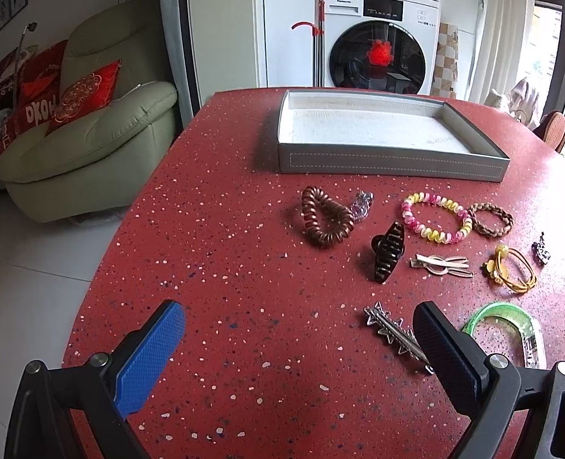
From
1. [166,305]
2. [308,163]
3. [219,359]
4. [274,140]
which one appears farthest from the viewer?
[274,140]

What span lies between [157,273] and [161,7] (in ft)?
3.744

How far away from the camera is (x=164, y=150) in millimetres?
994

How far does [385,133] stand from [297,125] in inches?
5.02

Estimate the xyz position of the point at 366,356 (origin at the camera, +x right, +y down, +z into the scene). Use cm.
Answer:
(5.0, 7.7, 14.6)

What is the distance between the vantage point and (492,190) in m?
0.257

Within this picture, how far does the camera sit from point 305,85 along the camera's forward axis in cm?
124.8

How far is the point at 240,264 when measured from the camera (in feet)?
0.677

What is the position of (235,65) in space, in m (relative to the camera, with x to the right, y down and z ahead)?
(-0.194, -0.640, 0.924)

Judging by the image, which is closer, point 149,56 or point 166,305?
point 166,305

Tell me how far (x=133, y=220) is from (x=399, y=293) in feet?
0.827

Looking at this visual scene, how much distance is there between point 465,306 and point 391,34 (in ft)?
4.371

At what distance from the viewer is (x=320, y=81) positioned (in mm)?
1048

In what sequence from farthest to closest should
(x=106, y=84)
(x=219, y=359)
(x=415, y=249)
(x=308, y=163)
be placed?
(x=106, y=84) > (x=308, y=163) > (x=415, y=249) > (x=219, y=359)

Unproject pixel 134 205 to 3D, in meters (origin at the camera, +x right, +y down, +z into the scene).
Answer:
(-0.164, -0.026, 0.269)

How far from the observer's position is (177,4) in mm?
731

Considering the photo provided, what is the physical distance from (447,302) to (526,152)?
42.5cm

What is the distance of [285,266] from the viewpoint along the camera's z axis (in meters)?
0.202

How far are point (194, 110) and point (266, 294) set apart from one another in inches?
43.90

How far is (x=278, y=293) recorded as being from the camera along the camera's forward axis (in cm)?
18.5

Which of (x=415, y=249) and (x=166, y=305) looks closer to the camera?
(x=166, y=305)

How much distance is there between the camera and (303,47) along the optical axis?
110.9 centimetres

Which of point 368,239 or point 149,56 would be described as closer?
point 368,239
